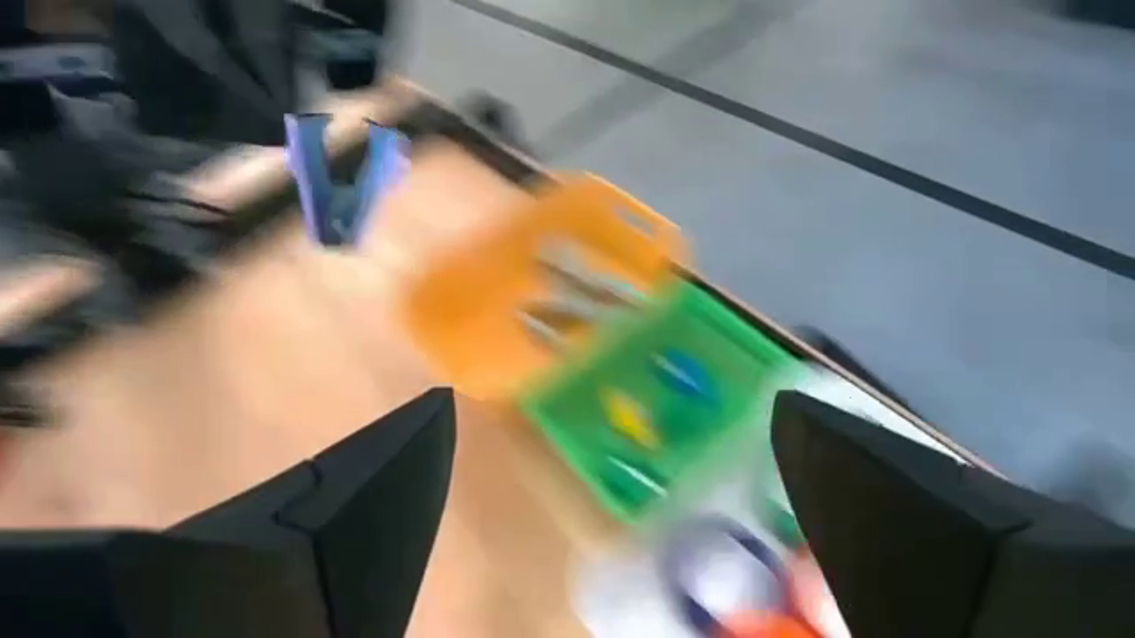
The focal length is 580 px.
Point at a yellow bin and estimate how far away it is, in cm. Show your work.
Location: (486, 280)
Opposite edges: (432, 361), (643, 205)
Size in the image = sqrt((643 - 432)^2 + (361 - 205)^2) = 262 px
Actual size: about 21.5 cm
Depth = focal length * actual size / size in the image = 580 * 21.5 / 262 = 47.6 cm
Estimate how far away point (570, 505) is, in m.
0.40
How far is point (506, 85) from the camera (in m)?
2.43
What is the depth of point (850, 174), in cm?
173.9
